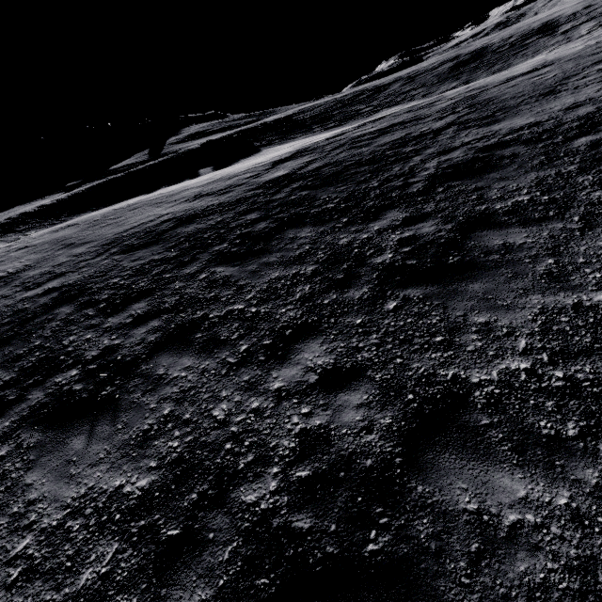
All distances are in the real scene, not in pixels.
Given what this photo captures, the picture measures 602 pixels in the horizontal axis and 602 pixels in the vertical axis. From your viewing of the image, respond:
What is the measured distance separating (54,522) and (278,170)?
12067 mm

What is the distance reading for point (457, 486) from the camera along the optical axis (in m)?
2.63

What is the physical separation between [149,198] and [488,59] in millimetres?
33989

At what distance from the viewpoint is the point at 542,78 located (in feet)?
40.4

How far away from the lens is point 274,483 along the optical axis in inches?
118

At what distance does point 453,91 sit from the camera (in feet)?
57.2

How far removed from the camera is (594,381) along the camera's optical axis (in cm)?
304

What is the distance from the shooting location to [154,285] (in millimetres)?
6848

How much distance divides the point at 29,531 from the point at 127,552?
51.1 inches

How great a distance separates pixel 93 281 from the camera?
7801 millimetres

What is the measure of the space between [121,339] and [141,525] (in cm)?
342

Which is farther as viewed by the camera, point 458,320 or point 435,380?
point 458,320

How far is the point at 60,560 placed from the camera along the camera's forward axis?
9.53ft

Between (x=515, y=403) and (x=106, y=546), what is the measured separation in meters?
4.26

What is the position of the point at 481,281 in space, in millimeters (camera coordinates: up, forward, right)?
(286, 4457, 2667)

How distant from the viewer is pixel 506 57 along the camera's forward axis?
27094mm

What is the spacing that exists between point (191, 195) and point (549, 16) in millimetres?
47633

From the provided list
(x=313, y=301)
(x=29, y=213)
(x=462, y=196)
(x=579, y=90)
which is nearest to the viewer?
(x=313, y=301)

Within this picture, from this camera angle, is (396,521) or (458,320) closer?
(396,521)

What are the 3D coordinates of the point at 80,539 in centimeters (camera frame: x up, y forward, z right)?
(-238, 301, -220)

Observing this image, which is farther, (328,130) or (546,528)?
(328,130)

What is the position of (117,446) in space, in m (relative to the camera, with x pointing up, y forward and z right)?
(-1.81, 3.75, -2.29)

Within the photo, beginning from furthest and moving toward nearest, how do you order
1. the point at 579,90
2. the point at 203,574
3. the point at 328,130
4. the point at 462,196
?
the point at 328,130 → the point at 579,90 → the point at 462,196 → the point at 203,574
